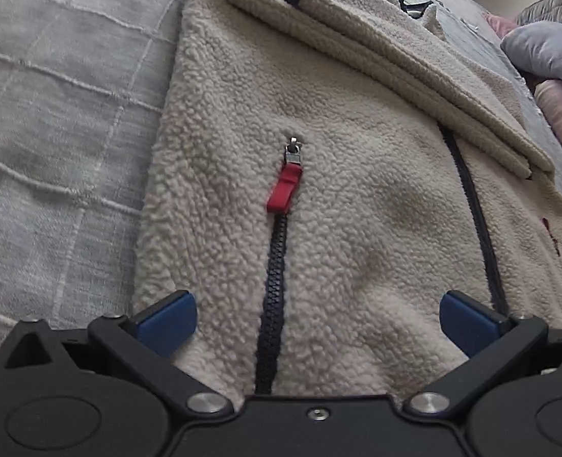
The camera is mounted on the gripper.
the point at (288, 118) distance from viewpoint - 244 millimetres
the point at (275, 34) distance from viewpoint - 280 millimetres
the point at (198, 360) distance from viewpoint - 136 millimetres
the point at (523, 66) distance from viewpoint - 965 millimetres
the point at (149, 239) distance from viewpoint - 150 millimetres
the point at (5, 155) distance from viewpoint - 146 millimetres
